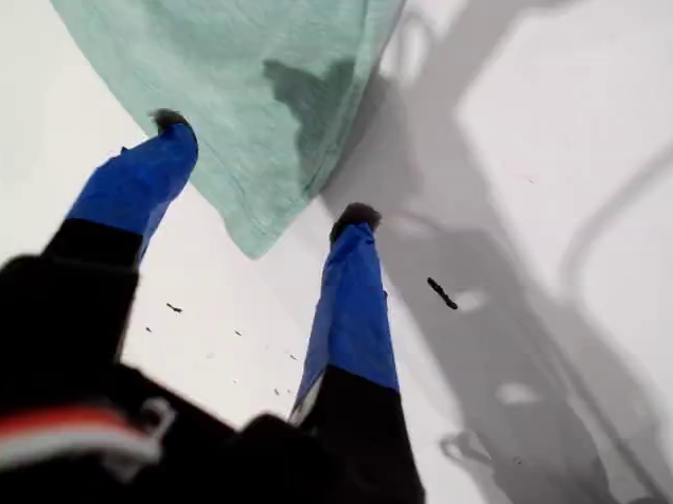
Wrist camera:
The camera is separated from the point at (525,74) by 6.3 inches.
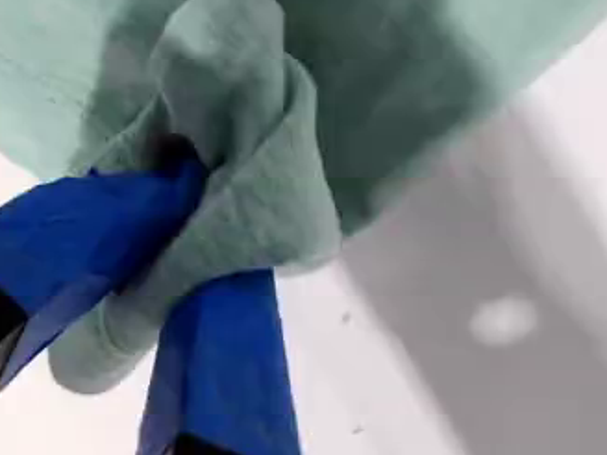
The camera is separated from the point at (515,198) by 6.9 inches.
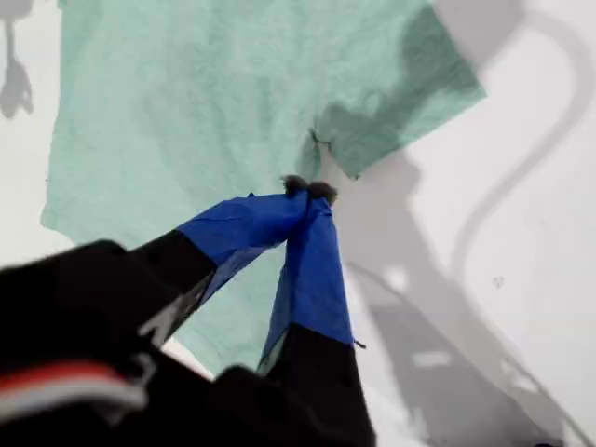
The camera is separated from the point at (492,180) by 9.8 inches.
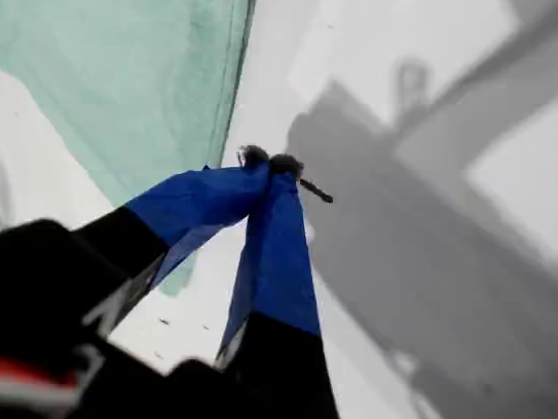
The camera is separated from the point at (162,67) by 8.9 inches.
